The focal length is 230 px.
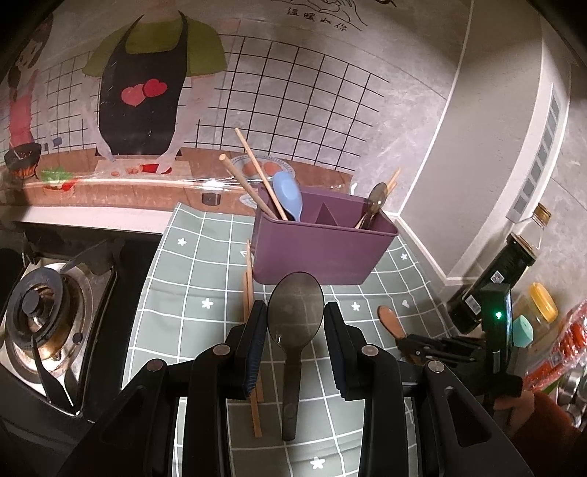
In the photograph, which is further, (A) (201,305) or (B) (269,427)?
(A) (201,305)

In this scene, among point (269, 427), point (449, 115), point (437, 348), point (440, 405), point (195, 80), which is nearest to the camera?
point (440, 405)

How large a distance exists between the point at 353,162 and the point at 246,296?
29.3 cm

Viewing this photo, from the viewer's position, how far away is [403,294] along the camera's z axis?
34.8 cm

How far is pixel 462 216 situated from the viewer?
1.006ft

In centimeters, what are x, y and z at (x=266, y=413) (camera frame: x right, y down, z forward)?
(-2.6, 15.7, 17.1)

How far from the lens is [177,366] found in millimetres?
69

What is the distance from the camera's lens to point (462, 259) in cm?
30.8

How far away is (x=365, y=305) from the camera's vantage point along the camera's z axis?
0.311 m

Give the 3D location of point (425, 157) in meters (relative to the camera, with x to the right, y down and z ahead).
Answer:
(0.272, -0.189, 0.385)

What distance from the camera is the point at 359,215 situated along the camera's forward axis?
342mm

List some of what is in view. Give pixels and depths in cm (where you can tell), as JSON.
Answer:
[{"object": "purple utensil caddy", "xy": [319, 250], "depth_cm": 27.2}, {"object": "gas burner", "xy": [35, 323]}, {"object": "grey spoon", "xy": [293, 330], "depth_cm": 11.1}, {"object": "blue spoon", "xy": [289, 200], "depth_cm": 28.3}, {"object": "dark bottle", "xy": [492, 282]}]

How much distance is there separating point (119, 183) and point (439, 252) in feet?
1.963

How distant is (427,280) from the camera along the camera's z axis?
355mm

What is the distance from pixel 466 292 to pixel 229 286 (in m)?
0.396

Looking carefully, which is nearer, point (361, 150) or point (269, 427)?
point (269, 427)

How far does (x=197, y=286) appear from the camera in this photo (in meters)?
0.263

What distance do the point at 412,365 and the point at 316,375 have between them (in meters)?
0.177
